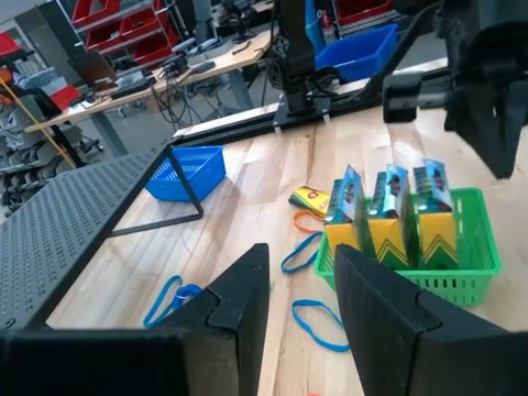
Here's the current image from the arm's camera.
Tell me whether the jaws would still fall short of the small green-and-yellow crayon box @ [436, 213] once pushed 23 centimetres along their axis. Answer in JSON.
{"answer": false}
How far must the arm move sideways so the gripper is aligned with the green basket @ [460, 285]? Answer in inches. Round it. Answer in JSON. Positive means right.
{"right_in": 6}
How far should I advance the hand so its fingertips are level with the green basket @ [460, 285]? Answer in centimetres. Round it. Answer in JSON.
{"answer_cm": 15}
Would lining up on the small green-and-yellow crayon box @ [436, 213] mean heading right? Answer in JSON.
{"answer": true}
